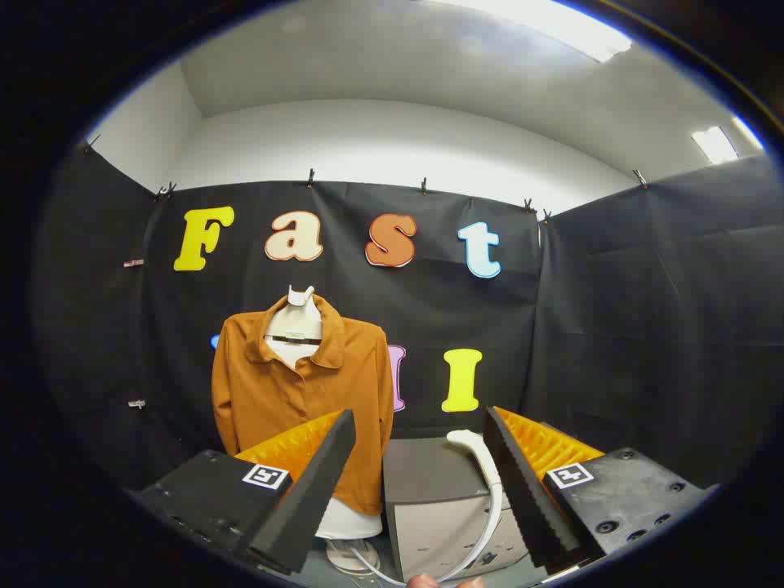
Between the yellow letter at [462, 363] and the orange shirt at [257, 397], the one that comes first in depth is the orange shirt.
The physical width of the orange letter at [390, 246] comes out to 15.1cm.
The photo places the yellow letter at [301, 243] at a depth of 90.7cm.
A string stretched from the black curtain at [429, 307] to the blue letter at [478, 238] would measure 39.6cm.
